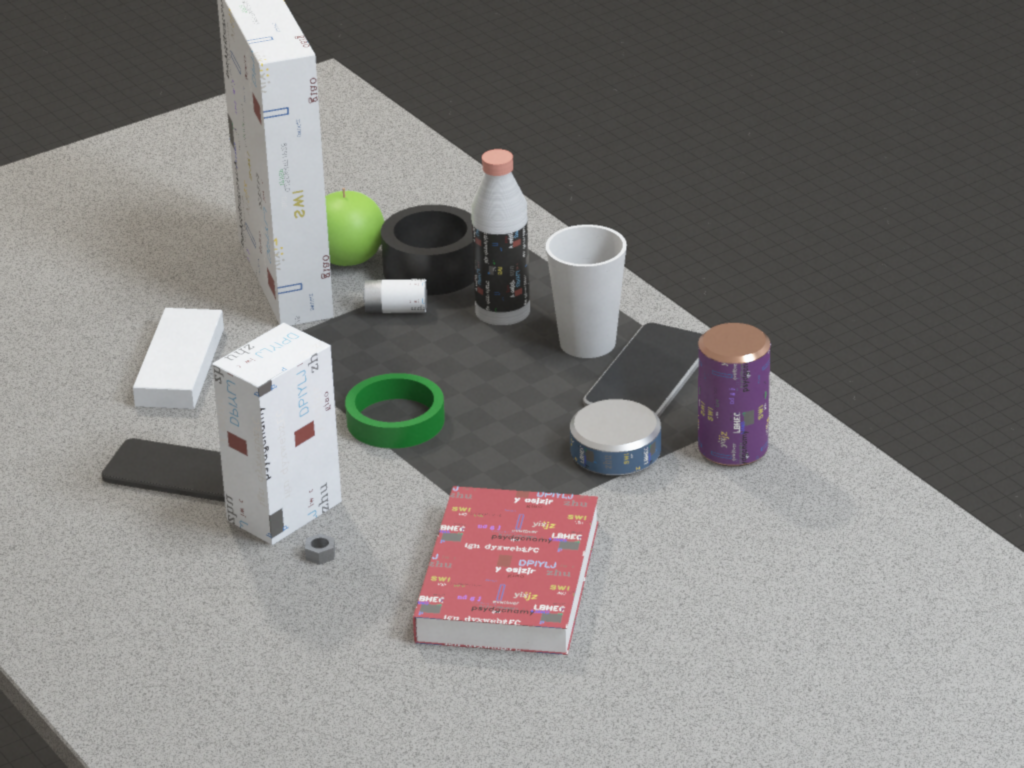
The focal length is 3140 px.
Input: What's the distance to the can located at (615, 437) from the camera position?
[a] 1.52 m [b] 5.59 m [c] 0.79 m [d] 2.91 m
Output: [d] 2.91 m
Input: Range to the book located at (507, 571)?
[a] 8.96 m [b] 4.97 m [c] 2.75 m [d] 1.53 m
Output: [c] 2.75 m
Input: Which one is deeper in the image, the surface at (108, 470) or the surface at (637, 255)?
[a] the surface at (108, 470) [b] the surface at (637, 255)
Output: [b] the surface at (637, 255)
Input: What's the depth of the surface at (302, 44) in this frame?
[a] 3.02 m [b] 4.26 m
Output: [a] 3.02 m
